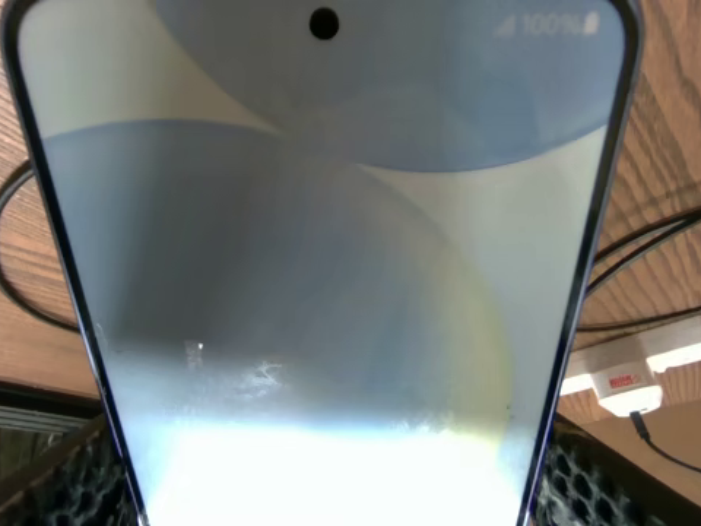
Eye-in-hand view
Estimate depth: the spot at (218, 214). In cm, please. 6.1
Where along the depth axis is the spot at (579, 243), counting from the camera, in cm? 6.3
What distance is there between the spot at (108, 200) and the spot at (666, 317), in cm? 45.6
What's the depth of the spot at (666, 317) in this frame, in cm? 40.1
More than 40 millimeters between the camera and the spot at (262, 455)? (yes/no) Yes
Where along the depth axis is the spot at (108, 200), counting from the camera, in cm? 6.0
